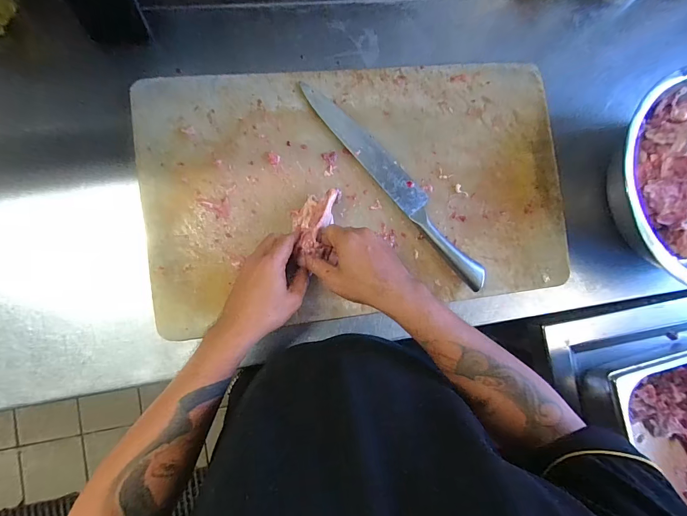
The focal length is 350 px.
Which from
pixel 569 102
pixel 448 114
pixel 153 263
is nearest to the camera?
pixel 153 263

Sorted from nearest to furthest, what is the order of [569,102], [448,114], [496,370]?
[496,370] → [448,114] → [569,102]

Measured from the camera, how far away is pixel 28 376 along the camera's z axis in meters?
0.438

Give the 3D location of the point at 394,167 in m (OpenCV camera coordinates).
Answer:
(0.073, -0.129, 0.503)

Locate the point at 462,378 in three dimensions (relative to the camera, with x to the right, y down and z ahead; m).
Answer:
(0.123, 0.125, 0.359)

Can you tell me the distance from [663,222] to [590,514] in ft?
1.615

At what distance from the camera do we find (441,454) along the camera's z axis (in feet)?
0.802

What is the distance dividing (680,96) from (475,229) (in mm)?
382

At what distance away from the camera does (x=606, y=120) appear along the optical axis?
1.866 ft

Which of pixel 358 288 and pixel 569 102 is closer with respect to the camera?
pixel 358 288

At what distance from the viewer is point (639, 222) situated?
1.515 feet

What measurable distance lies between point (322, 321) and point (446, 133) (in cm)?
32.9

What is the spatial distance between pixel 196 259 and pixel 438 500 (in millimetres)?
379

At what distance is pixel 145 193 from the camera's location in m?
0.456

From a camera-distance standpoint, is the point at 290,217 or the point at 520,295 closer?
the point at 290,217

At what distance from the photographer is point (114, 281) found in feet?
1.481

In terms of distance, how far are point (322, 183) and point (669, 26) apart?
69.9 cm

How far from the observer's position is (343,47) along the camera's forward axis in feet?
1.723

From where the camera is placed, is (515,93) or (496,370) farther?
(515,93)

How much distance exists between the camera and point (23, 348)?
1.435 feet

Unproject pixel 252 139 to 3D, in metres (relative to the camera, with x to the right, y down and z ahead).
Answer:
(-0.124, -0.161, 0.477)

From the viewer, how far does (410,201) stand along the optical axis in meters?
0.496

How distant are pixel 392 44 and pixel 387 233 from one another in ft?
0.968
